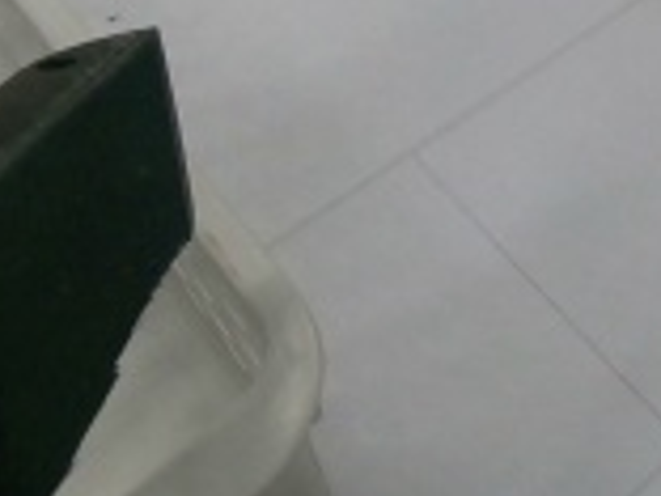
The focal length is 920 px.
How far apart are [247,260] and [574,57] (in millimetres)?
138

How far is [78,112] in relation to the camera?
0.267 feet

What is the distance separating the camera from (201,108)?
0.232 meters

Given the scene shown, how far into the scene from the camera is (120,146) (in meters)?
0.088

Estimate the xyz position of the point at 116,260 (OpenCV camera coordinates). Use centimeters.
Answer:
(-1.8, 0.1, 8.8)

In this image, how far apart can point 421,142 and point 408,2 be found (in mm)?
46

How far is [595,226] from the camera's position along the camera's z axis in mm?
203

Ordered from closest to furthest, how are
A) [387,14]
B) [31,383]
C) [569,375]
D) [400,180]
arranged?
[31,383] < [569,375] < [400,180] < [387,14]

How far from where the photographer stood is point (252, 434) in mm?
113

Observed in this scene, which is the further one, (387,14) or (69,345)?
(387,14)

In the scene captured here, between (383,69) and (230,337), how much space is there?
0.082 m

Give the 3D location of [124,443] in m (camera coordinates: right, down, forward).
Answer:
(-0.038, 0.037, 0.196)

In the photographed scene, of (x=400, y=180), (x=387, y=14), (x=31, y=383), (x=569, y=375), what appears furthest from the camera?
(x=387, y=14)

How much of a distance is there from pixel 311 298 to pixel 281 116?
5.0cm

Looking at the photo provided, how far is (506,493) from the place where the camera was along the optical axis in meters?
0.179

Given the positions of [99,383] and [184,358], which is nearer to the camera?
[99,383]

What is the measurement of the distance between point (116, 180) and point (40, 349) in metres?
0.017

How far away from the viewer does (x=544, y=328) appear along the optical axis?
0.634ft

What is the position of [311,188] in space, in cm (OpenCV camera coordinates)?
(-0.4, -1.4, 21.8)

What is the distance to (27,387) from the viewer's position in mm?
77

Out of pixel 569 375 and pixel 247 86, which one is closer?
pixel 569 375

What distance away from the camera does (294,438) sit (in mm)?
114

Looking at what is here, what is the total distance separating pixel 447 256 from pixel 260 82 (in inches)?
2.66
